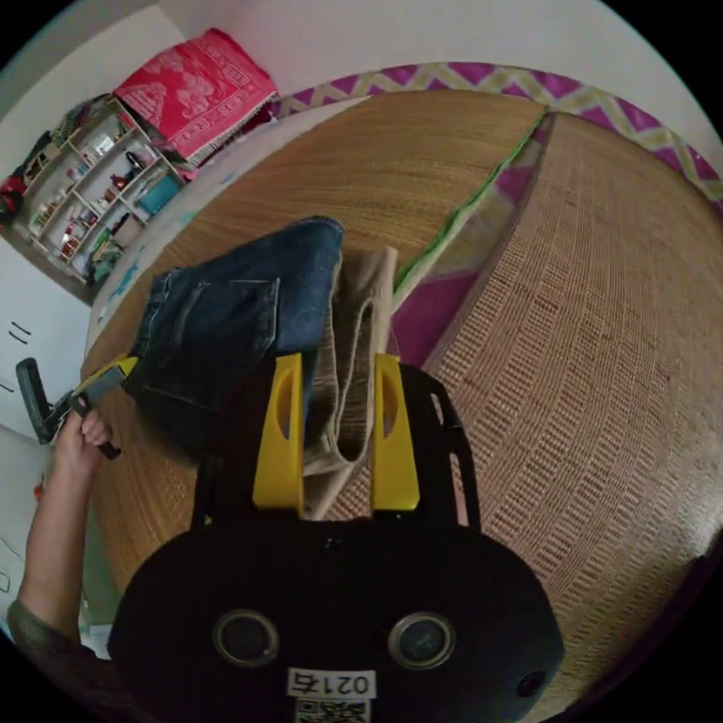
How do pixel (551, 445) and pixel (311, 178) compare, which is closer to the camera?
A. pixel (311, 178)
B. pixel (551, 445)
B.

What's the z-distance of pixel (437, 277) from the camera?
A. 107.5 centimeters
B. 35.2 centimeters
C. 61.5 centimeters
B.

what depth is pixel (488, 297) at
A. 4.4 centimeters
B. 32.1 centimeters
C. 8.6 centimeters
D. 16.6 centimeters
B.

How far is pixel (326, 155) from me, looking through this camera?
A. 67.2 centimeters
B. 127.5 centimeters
A.

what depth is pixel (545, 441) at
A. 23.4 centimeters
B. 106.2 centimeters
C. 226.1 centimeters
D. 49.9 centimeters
A.

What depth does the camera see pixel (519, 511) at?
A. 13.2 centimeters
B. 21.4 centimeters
B.

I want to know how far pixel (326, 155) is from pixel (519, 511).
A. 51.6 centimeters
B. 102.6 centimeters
B.

